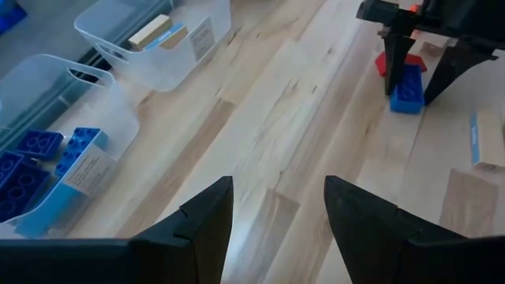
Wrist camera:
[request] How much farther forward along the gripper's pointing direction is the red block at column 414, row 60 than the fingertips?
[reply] Still 27.6 cm.
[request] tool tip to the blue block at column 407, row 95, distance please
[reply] About 27.9 cm from the blue block at column 407, row 95.
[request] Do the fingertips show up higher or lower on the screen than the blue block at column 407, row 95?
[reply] The fingertips are lower in the 2D image.
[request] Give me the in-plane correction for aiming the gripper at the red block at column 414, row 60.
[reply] Translate 21.2 cm to the right and 4.5 cm up.
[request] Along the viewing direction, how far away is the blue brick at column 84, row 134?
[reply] Close to 31.4 cm.
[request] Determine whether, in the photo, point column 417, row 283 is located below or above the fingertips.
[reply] In the photo, point column 417, row 283 is below the fingertips.
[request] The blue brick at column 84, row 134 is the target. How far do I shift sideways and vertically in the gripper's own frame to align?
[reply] Aligning the claw with the blue brick at column 84, row 134 in the gripper's frame takes 22.2 cm to the left and 4.0 cm down.
